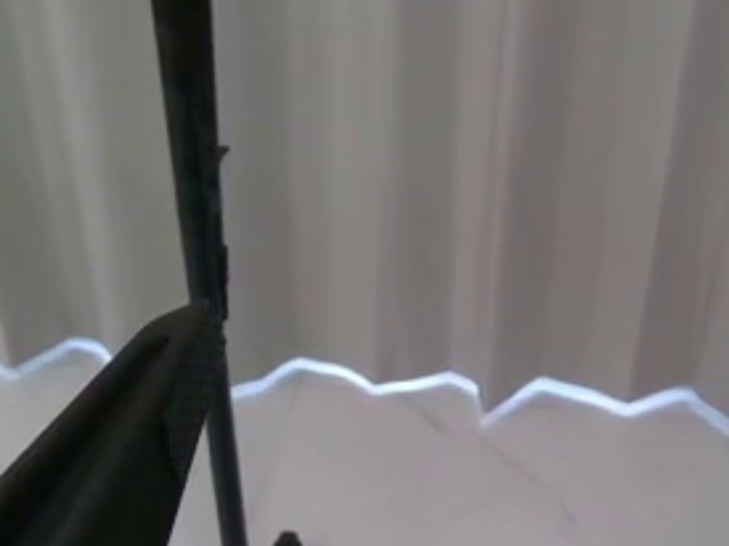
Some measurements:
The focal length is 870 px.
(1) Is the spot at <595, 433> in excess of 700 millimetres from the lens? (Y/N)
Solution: Y
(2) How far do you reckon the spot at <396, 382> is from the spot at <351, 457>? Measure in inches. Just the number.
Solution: 7.5
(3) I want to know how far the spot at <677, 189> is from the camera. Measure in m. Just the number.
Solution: 1.222
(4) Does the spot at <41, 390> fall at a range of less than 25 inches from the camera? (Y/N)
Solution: N
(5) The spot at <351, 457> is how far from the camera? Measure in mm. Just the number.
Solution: 1272
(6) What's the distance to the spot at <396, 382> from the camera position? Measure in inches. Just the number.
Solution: 56.0
